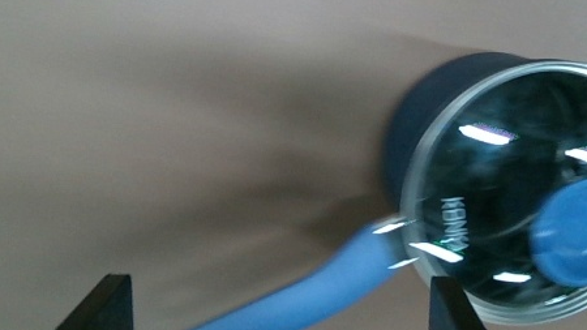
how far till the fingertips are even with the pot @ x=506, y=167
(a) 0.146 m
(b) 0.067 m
(a) 0.146 m

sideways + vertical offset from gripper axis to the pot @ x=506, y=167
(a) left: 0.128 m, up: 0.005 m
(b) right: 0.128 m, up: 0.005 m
(b) right: 0.128 m, up: 0.005 m

